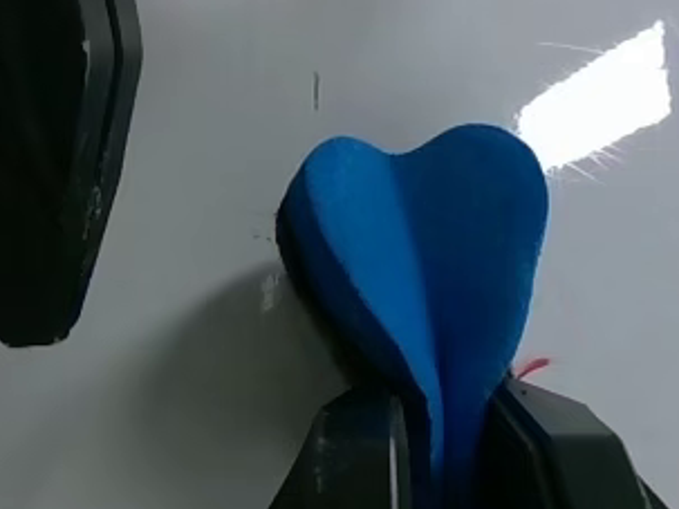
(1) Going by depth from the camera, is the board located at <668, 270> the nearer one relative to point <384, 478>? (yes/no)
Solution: No
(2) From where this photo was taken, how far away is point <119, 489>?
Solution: Depth: 10.1 cm.
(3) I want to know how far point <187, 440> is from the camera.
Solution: About 10.4 cm.
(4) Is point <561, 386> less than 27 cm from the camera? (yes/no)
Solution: Yes
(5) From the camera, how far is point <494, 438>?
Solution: Around 8.6 cm.
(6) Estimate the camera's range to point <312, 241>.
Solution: Its depth is about 10.0 cm.
